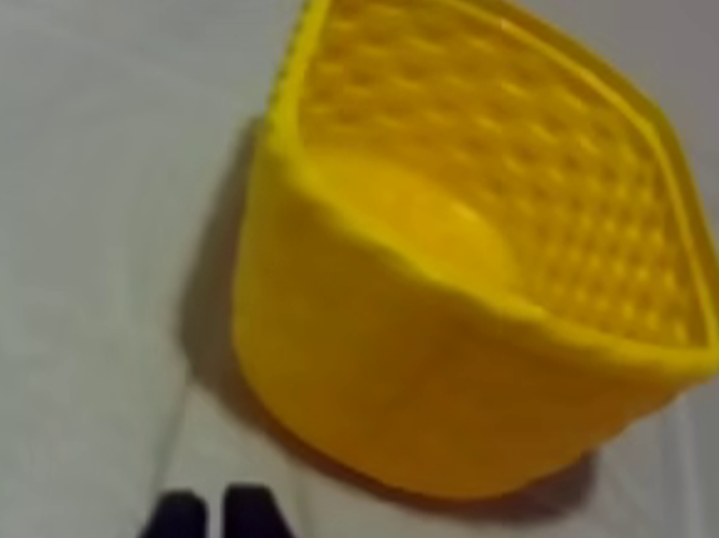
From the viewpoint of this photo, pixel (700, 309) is 324 mm away.
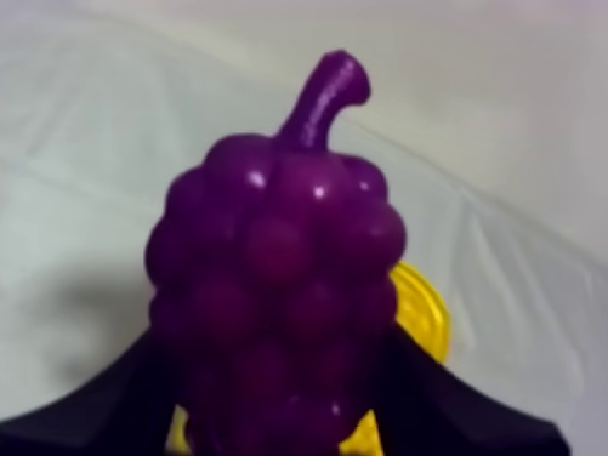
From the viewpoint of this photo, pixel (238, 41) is 454 mm away.
